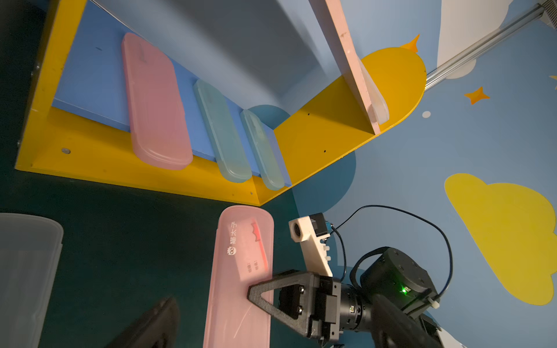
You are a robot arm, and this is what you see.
What translation, sideways and vertical only, points the jaws at the shelf pink case at [155, 101], in centimetres? left by 16.6 cm; up by 6.7 cm
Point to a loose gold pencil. The camera can't see the loose gold pencil from here.
